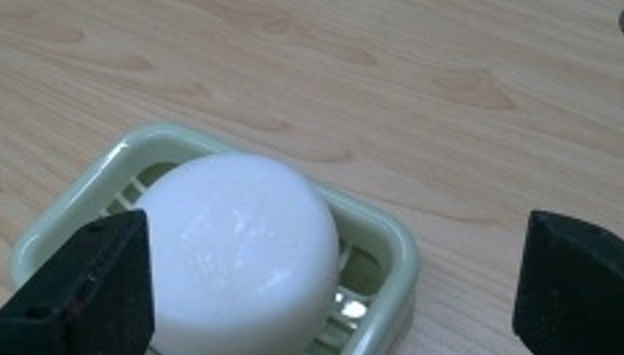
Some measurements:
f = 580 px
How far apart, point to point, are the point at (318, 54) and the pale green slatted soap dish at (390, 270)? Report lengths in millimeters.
About 143mm
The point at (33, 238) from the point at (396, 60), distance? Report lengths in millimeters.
About 182mm
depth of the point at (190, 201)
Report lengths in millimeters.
About 171mm
